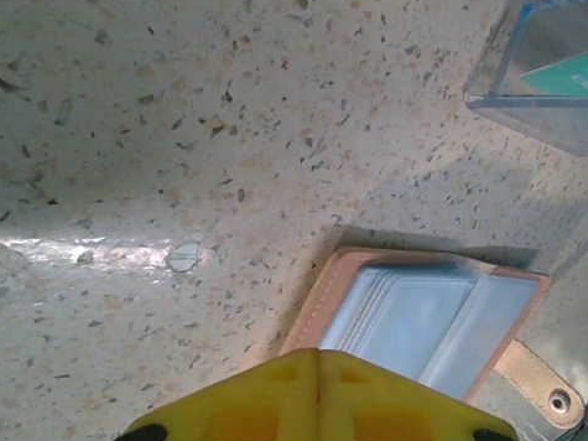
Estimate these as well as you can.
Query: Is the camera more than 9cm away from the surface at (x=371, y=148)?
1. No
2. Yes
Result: 2. Yes
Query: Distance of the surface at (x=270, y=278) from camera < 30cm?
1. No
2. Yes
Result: 2. Yes
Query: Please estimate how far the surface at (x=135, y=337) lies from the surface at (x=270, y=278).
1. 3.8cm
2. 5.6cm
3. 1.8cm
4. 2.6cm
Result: 1. 3.8cm
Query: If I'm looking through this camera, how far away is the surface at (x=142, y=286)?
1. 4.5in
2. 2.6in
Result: 1. 4.5in
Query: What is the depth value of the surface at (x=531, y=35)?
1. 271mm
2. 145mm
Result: 2. 145mm
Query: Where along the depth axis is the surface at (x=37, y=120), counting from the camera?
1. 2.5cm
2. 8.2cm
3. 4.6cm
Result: 2. 8.2cm
